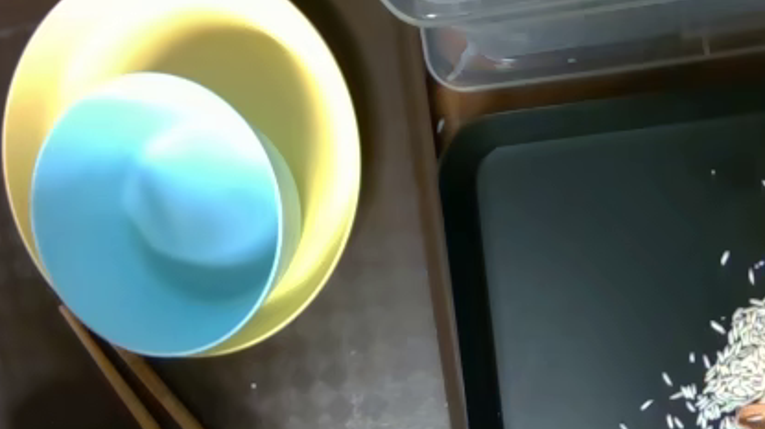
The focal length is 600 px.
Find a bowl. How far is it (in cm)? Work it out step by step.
Pixel: (164, 197)
Endpoints: (72, 312), (242, 118)
Size in the image = sqrt((242 - 72)**2 + (312 - 118)**2) = 258 px
Physical size ~ 11.7 cm
Depth = focal length * physical size / size in the image = 600 * 11.7 / 258 = 27.2 cm
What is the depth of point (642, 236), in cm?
26.8
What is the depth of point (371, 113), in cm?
28.0
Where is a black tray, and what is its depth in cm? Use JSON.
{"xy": [596, 218], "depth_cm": 26.9}
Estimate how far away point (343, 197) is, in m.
0.277
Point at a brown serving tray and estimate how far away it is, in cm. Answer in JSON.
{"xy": [329, 405], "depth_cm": 30.4}
